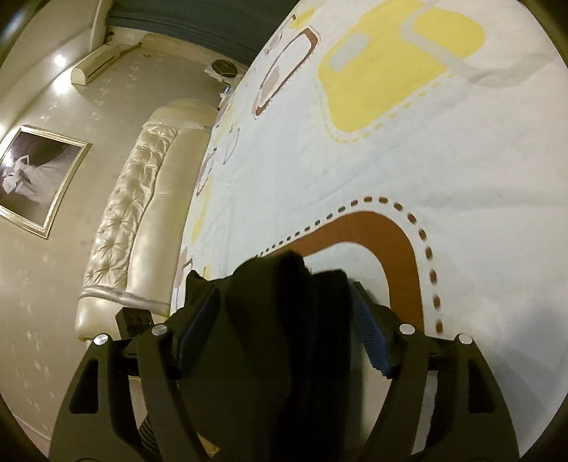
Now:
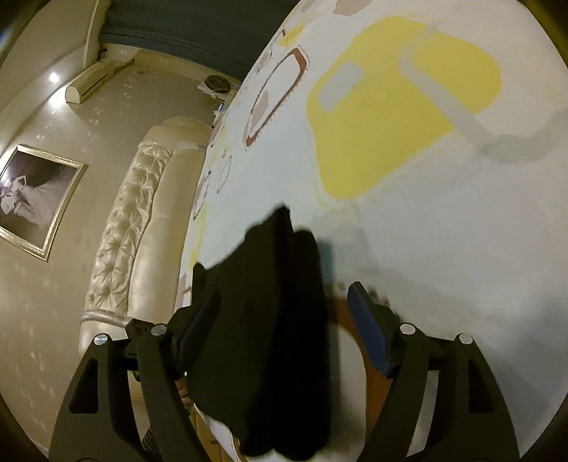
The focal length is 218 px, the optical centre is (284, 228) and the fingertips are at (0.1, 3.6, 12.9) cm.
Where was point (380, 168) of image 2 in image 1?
[387, 102]
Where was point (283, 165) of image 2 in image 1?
[296, 119]
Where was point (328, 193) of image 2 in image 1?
[340, 130]
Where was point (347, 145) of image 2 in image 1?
[356, 91]
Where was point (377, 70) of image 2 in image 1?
[382, 37]
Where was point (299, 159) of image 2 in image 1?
[312, 110]
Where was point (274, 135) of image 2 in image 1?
[285, 100]
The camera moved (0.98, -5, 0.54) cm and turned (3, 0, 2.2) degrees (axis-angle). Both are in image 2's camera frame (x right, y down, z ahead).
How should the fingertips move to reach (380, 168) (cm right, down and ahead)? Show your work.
Match in image 1: (387, 102)
Lens distortion: too large to triangulate
Depth by eye: about 12.8 cm
Right of the camera: about 6.3 cm
Down from the camera: about -3.9 cm
From the fingertips = (right, down, depth) - fingertips = (6.3, -3.9, 12.8) - (0.1, 3.6, 12.9) = (6.2, -7.5, -0.1) cm
Between the fingers? no
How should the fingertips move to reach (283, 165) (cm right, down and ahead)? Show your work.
Match in image 1: (296, 119)
Lens distortion: too large to triangulate
Depth by eye: about 26.6 cm
Right of the camera: about -0.1 cm
Down from the camera: about -7.9 cm
From the fingertips = (right, down, depth) - fingertips = (-0.1, -7.9, 26.6) - (0.1, 3.6, 12.9) = (-0.2, -11.5, 13.7) cm
Between the fingers? no
